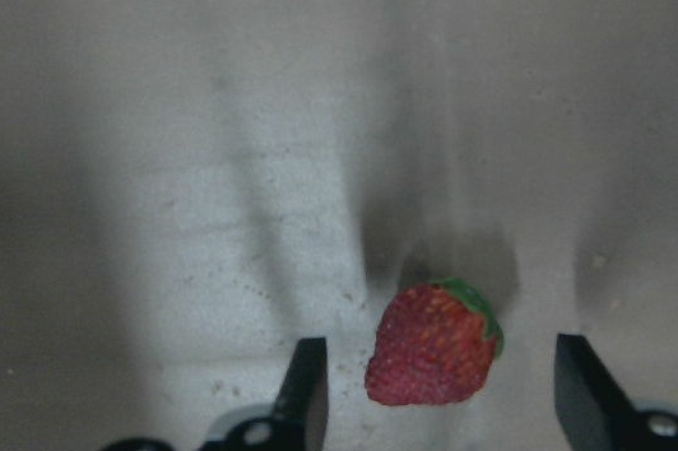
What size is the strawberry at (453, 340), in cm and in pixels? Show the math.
Actual span ~ 3.7 cm
Endpoints: (376, 343), (502, 339)
Span in the image = sqrt((502 - 376)**2 + (343 - 339)**2) = 126 px
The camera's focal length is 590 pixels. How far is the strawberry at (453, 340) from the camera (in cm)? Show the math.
Distance from the camera = focal length * actual span / span in the image = 590 * 3.7 / 126 = 17.3 cm
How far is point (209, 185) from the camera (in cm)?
18.3
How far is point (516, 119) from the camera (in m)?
0.17
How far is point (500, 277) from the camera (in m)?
0.18
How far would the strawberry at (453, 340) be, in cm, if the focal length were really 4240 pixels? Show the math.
Distance from the camera = focal length * actual span / span in the image = 4240 * 3.7 / 126 = 124.5 cm
